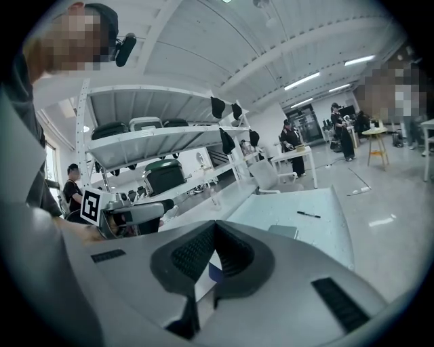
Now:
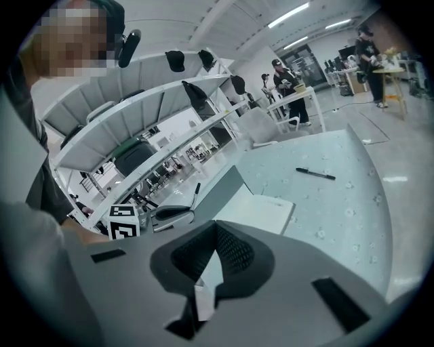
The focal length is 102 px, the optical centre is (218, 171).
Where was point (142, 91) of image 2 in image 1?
[185, 122]
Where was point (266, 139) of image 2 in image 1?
[268, 187]
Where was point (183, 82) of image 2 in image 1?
[220, 129]
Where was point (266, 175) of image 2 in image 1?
[277, 214]
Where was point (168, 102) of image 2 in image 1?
[200, 138]
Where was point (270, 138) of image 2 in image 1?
[271, 186]
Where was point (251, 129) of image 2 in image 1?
[258, 177]
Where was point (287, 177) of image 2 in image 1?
[292, 217]
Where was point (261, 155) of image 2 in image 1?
[270, 200]
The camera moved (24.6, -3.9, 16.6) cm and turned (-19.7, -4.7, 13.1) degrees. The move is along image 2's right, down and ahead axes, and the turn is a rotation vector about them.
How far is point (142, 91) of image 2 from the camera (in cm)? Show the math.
In image 1: (185, 122)
Lens distortion: too large to triangulate
Estimated depth ≈ 65.1 cm
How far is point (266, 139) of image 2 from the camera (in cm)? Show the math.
In image 1: (268, 187)
Lens distortion: too large to triangulate
Estimated depth ≈ 110.7 cm
